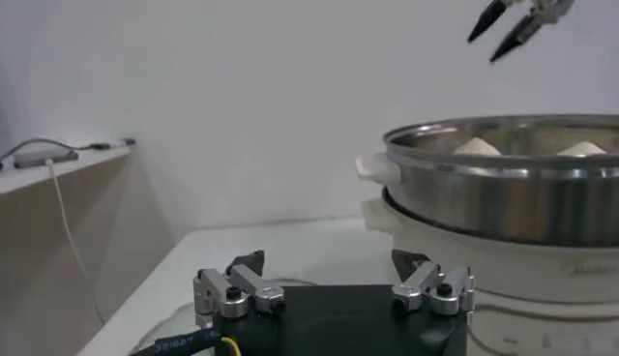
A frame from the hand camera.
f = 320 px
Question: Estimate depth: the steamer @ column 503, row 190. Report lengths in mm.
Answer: Looks like 253 millimetres.

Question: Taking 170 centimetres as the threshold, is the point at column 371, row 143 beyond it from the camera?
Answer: No.

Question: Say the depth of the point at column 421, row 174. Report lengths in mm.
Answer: Somewhere near 311 millimetres.

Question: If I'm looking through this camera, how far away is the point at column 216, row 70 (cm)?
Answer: Somewhere near 63.8 centimetres.

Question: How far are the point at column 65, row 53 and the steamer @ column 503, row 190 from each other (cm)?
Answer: Straight line: 79.8 centimetres.

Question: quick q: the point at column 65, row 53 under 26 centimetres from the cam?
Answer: No.

